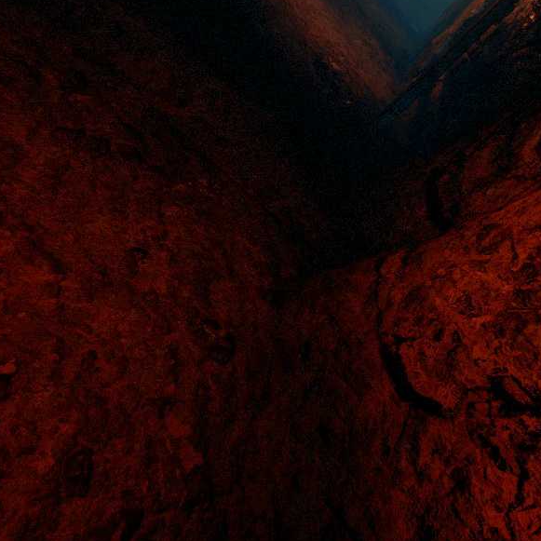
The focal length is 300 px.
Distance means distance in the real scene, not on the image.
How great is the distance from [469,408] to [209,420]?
1.31 metres

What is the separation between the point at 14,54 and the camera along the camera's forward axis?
80.5 inches

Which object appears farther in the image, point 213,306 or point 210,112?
point 210,112

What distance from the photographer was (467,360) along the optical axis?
4.47 ft

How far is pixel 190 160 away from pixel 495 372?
2.48m

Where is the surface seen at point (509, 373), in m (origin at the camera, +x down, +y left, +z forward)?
(0.43, -0.99, 1.22)

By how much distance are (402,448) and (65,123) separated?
281 centimetres

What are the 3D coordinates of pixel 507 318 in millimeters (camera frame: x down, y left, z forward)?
(219, -1064, 1326)

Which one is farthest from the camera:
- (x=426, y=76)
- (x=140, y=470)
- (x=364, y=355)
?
(x=426, y=76)

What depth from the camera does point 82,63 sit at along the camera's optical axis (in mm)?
2367

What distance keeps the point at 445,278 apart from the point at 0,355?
2218mm

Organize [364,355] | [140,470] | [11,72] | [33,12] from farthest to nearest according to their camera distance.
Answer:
[33,12]
[11,72]
[364,355]
[140,470]

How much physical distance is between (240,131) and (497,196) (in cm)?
229

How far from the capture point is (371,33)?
8.74 m

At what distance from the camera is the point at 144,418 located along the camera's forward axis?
5.07 feet

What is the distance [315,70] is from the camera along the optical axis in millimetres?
5323

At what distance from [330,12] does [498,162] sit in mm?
7933

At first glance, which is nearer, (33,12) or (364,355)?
(364,355)

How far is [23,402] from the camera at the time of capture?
1.32 meters

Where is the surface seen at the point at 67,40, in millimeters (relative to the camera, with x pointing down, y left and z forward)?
(-1830, 1617, 2394)

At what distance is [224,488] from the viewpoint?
1622mm

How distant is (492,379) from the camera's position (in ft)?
4.14

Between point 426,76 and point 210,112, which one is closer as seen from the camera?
point 210,112
